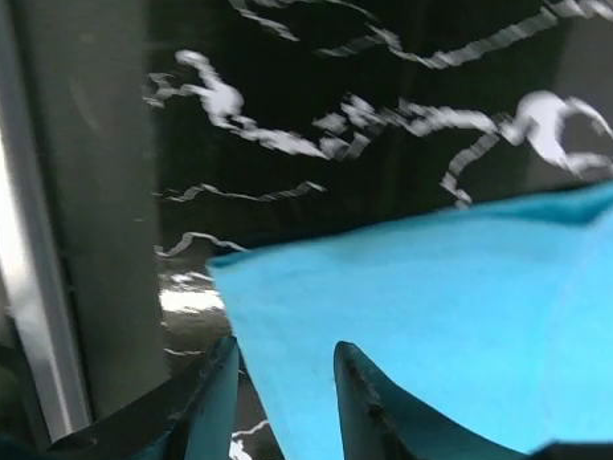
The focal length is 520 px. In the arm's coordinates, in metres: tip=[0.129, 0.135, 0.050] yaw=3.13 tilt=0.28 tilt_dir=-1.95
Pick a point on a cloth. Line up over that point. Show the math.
Cloth: pixel (544, 317)
Where the gripper would land: (274, 274)
Offset right in the image: about 0.110 m
Offset up in the image: about -0.026 m
Image right, in the arm's axes = (cos(yaw), sin(yaw)) = (cos(3.13), sin(3.13)) = (-1.000, 0.012)
Image up, in the arm's axes = (-sin(yaw), cos(yaw)) = (-0.012, -1.000)
Move = offset right * image right + offset up * image up = 0.110 * (-1.000, 0.012) + (-0.026) * (-0.012, -1.000) = (-0.110, 0.027) m
Goal = tip + move = (0.129, 0.135) + (-0.110, 0.027) = (0.019, 0.162) m
Length of the move = sqrt((-0.110)^2 + 0.027^2) = 0.113 m
Already lined up (within 0.02 m)? 0.113 >= 0.02, so no
